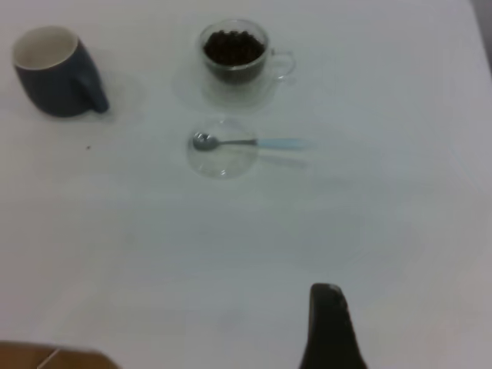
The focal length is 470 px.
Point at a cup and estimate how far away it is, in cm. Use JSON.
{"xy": [54, 64], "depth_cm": 53.3}
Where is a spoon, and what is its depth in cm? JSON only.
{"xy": [204, 141], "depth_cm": 57.4}
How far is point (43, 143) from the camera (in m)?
0.58
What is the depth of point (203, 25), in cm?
68.0
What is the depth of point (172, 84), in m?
0.62
